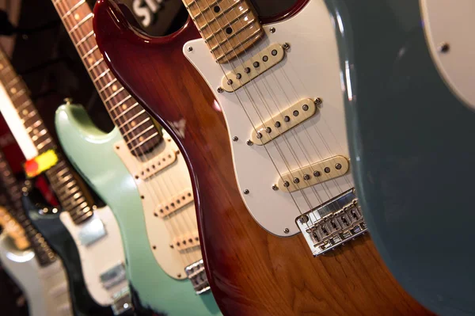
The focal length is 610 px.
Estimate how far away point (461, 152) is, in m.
0.503
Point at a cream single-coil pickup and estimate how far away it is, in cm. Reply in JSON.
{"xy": [314, 174], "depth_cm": 60.3}
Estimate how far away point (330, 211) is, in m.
0.603
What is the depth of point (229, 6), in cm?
63.6
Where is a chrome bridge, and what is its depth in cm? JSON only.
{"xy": [332, 223], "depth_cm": 60.3}
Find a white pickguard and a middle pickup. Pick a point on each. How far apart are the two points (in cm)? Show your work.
White pickguard: pixel (157, 196), depth ≈ 79.6 cm
Middle pickup: pixel (283, 121), depth ≈ 61.3 cm
Gap in the image plane ≈ 17.4 cm
Depth gap = 79.6 - 61.3 = 18.3 cm
Distance = √(gap in the image plane² + depth gap²) = √(17.4² + 18.3²) = 25.3 cm
